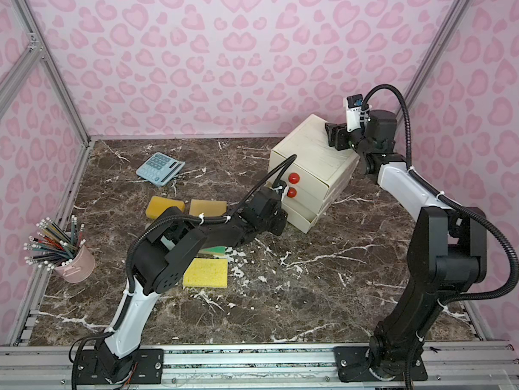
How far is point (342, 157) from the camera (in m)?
0.875
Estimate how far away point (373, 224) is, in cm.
98.9
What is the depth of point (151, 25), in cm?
94.6
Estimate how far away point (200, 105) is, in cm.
116.6
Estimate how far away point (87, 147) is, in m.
1.248
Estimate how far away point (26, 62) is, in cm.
87.8
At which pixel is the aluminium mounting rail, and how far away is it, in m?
(493, 367), 0.747 m
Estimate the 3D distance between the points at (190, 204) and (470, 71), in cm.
88.6
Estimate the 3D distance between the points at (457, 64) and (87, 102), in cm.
119.2
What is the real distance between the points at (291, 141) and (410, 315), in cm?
49.7
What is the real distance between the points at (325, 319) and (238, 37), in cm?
83.0
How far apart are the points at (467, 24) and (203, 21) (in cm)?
73.5
